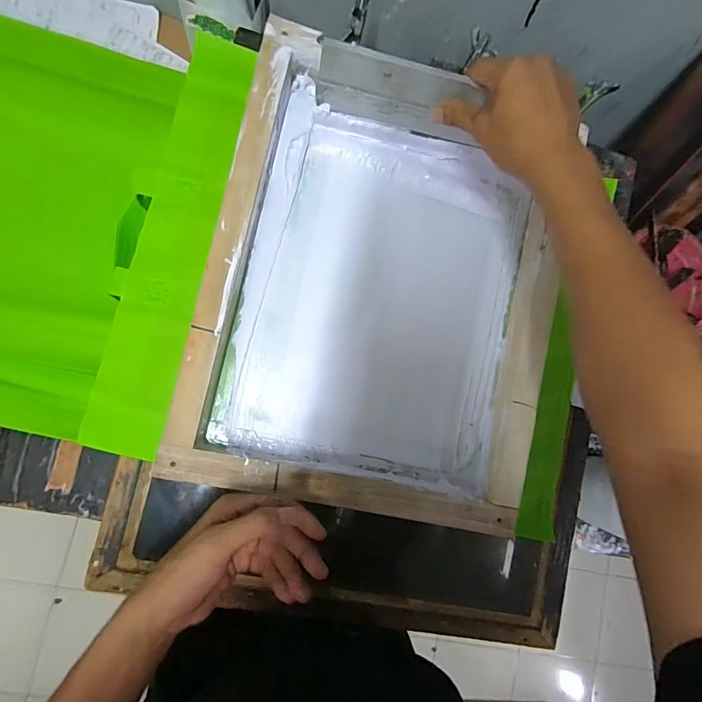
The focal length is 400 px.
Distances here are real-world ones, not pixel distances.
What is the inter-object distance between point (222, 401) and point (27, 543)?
4.365ft

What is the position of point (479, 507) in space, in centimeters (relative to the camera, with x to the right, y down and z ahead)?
(13.0, 15.8, 39.8)

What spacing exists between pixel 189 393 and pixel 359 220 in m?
0.254

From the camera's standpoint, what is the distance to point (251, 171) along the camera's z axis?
1.269 ft

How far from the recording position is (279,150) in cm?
42.4

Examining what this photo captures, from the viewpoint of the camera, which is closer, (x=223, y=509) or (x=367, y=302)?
(x=223, y=509)

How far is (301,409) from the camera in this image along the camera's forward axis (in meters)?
0.416

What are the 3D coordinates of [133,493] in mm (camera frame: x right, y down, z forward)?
(-215, 141, 391)

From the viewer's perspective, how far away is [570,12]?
45.1 cm

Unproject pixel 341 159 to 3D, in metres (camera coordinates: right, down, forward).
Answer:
(-0.010, -0.209, 0.435)

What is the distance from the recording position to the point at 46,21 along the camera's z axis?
55.7 cm

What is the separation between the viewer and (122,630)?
278mm

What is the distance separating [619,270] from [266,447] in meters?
0.339

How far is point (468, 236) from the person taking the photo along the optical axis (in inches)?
17.90

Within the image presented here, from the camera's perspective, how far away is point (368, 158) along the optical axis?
0.440 m

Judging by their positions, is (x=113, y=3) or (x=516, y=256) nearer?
(x=516, y=256)

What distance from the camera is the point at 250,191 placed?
0.386 m

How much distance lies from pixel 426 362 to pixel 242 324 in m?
0.203

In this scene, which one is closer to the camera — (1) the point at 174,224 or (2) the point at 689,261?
(1) the point at 174,224

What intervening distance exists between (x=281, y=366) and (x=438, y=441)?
7.55 inches

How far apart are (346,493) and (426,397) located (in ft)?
0.449

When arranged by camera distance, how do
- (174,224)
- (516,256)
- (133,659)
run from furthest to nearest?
(516,256)
(174,224)
(133,659)

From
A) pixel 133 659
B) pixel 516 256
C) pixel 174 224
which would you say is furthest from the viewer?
pixel 516 256
